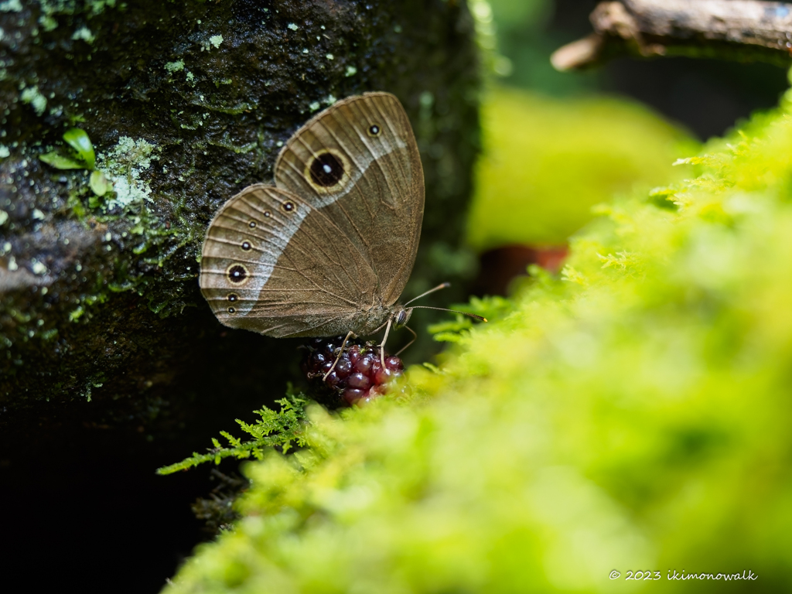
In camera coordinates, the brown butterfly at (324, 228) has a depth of 9.9 centimeters.
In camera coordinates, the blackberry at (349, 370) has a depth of 9.2 centimeters.
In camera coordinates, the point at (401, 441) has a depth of 6.4 centimeters.
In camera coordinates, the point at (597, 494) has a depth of 5.7 centimeters.
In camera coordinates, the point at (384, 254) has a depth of 10.2 centimeters.
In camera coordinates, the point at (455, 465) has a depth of 6.0 centimeters.
